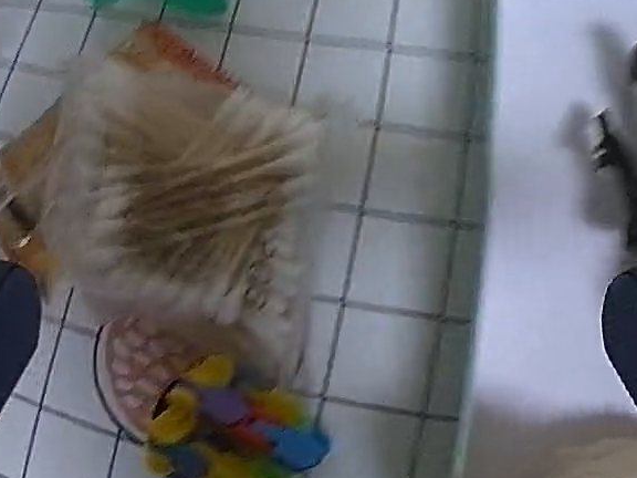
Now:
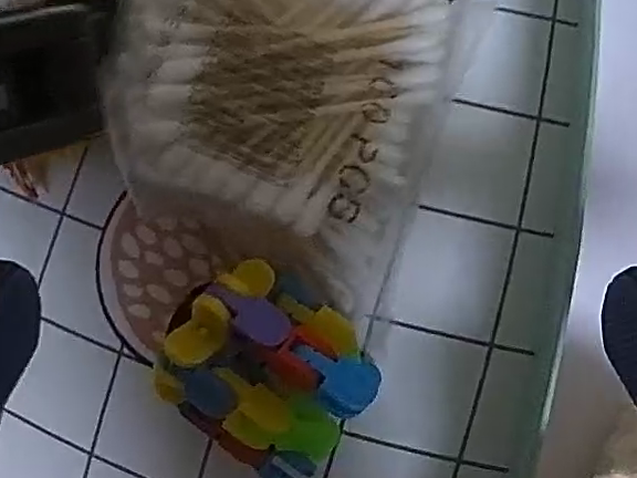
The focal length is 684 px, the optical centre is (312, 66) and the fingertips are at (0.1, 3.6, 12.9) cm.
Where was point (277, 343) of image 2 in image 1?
[236, 420]
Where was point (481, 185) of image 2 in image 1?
[411, 284]
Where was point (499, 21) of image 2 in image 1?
[418, 141]
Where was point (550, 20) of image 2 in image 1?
[463, 136]
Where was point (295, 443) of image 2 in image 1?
out of view
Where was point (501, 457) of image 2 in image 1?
out of view
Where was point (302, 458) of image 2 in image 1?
out of view
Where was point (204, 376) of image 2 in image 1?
[183, 450]
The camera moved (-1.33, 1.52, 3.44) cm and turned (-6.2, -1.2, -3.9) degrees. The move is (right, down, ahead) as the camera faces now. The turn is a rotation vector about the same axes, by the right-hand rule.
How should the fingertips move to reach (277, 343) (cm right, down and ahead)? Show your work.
In image 1: (236, 420)
Lens distortion: too large to triangulate
Estimated depth ≈ 12.7 cm
Right of the camera ≈ -0.7 cm
Down from the camera ≈ 5.5 cm
From the fingertips = (right, down, depth) - fingertips = (-0.7, 5.5, 12.7) - (0.1, 3.6, 12.9) = (-0.8, 1.9, -0.2) cm
Between the fingers? maybe
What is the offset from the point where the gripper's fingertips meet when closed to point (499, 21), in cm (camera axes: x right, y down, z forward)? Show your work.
In image 1: (418, 141)
Lens distortion: small
Without the rotation = (418, 141) rotated by (6.2, 1.2, 3.9) degrees = (429, 74)
Shift in x = 429 - 499 = -70 px
Pixels from centre = 429 - 312 = 117 px
Depth = (focal length · move right - pixels from centre · move ahead) / shift = (684 · (-1.33) - 117 · 3.44) / (-70) = (-909.72 - 402.48) / (-70) = -1312.2 / (-70) = 18.7 cm
Right of the camera ≈ 5.3 cm
Down from the camera ≈ -1.3 cm
From the fingertips = (right, down, depth) - fingertips = (5.3, -1.3, 18.7) - (0.1, 3.6, 12.9) = (5.2, -4.9, 5.8) cm
Between the fingers? no
